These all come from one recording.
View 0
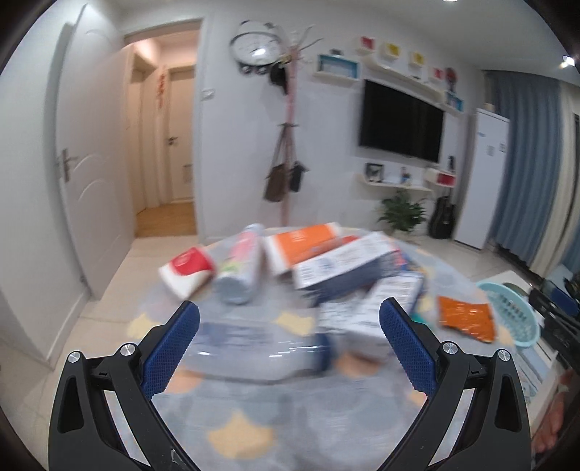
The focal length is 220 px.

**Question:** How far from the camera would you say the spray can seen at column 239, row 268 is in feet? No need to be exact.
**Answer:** 1

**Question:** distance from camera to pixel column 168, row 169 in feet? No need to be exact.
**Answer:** 9

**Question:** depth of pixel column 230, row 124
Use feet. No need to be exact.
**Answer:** 5

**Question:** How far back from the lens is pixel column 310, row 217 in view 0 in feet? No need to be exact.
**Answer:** 6

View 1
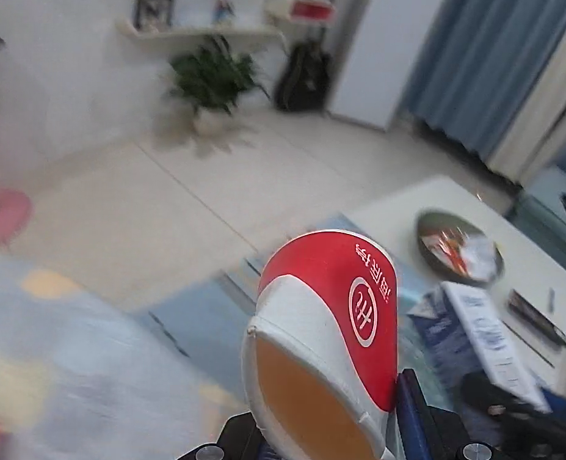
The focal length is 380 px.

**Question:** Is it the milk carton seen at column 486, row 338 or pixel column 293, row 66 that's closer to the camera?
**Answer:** milk carton seen at column 486, row 338

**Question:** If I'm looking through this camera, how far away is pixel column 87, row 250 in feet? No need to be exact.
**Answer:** 4

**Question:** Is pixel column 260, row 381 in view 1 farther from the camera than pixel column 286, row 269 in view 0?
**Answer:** no

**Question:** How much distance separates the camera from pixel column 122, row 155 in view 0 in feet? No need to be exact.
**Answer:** 5

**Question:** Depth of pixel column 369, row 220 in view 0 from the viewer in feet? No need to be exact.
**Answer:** 7

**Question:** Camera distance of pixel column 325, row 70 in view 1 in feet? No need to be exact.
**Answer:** 8

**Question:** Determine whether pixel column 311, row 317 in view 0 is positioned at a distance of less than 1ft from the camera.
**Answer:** yes

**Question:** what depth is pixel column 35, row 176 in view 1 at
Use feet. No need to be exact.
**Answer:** 5

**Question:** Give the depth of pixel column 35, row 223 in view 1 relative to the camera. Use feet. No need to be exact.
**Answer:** 4

